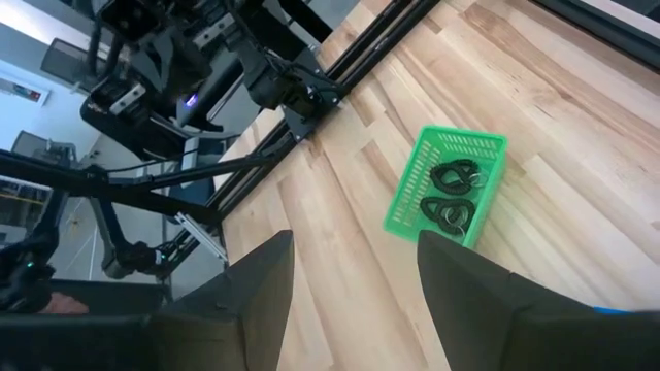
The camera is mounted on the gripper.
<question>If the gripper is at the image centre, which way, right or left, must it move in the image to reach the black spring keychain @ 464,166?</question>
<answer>Right.</answer>
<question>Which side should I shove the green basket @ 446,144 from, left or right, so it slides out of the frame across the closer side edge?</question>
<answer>Left.</answer>
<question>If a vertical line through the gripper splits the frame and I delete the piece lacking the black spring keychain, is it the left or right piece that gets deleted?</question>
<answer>Left.</answer>
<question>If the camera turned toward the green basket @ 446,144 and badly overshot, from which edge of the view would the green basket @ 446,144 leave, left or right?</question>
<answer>Left.</answer>
